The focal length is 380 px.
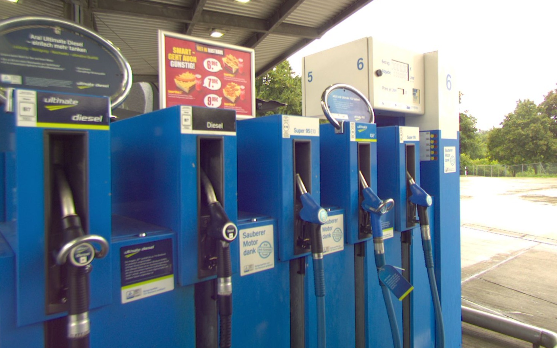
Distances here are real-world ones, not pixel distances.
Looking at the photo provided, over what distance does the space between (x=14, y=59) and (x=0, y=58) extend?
0.41 meters

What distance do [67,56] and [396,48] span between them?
26.5 feet

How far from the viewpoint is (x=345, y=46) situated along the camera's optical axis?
1.96 meters

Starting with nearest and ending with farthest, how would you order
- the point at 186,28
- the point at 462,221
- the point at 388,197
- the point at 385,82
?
the point at 186,28
the point at 385,82
the point at 462,221
the point at 388,197

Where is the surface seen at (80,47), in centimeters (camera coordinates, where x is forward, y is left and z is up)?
(103, 54, 33)

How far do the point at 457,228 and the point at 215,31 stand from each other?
8530 mm

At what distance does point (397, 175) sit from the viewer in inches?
1217

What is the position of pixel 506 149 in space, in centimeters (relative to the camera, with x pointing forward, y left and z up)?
(5193, -3169, 332)

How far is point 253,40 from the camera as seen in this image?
1446mm

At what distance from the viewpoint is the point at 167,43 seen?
143cm

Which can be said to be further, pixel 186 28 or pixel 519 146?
pixel 519 146

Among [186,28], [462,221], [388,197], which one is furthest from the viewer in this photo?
[388,197]

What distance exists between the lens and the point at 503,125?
51.8m

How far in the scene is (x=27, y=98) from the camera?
206 centimetres

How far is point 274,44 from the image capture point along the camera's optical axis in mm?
1488

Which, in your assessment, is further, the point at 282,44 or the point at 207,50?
the point at 282,44

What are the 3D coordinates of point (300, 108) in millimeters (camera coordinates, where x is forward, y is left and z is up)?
(1560, -93, 262)

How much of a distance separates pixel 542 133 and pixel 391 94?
186 ft

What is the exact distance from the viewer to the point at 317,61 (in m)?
2.21

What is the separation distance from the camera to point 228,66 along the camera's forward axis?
1.52 metres

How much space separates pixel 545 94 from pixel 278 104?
218ft

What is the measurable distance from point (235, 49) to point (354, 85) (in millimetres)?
665
